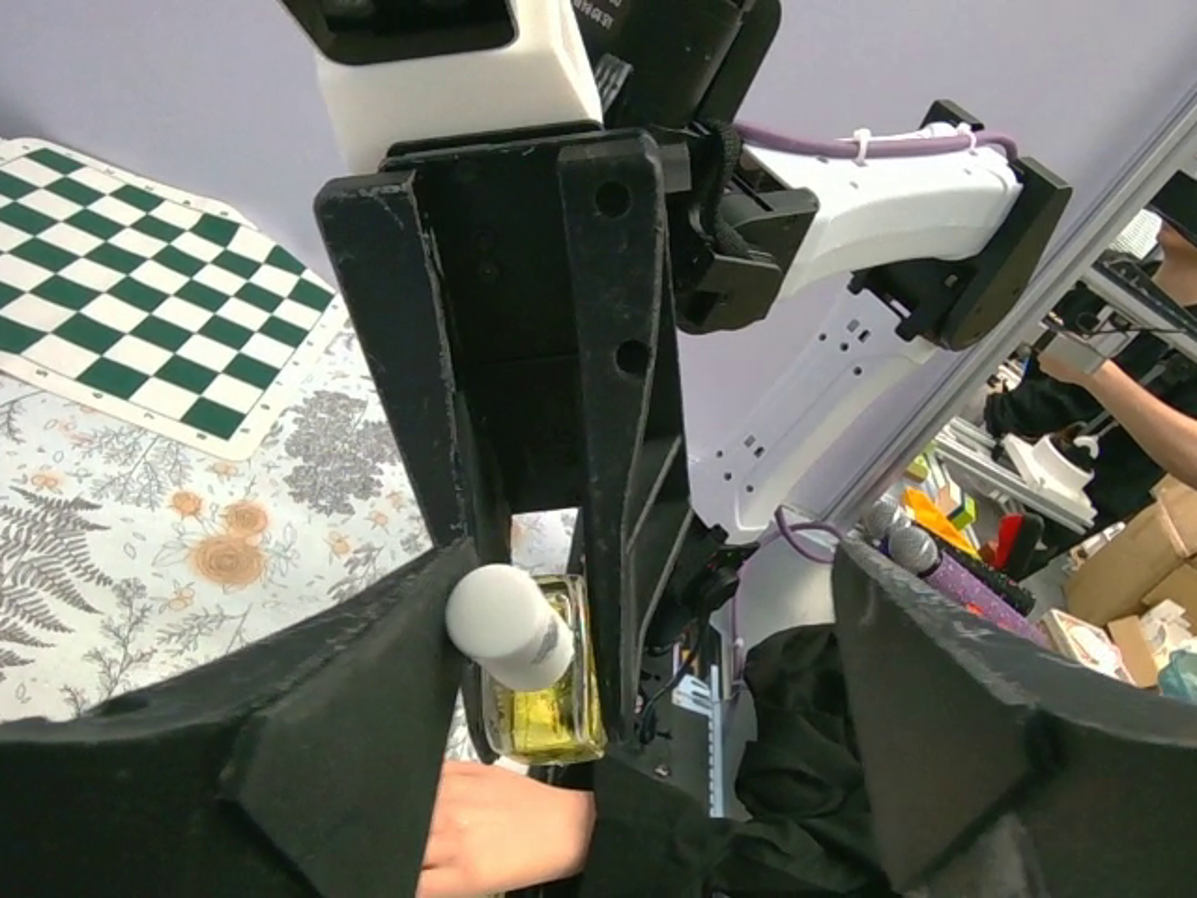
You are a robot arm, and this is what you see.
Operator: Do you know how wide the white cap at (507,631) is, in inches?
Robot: Something like 0.6 inches.
